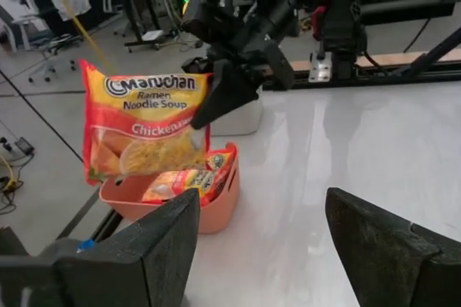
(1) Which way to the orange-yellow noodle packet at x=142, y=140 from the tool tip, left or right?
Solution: Left, judging by the image.
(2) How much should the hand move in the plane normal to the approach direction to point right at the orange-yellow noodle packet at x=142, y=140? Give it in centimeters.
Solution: The in-plane displacement from the gripper axis to the orange-yellow noodle packet at x=142, y=140 amounts to 11.3 cm to the left and 2.7 cm down.
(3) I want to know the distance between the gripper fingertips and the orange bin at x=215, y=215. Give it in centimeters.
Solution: The fingertips are 28.4 cm from the orange bin at x=215, y=215.
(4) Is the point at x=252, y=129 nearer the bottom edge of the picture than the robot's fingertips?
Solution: No.
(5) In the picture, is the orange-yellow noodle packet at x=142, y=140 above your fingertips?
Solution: Yes.
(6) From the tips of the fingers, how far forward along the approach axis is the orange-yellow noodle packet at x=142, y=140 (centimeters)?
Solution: It's 17.9 cm.
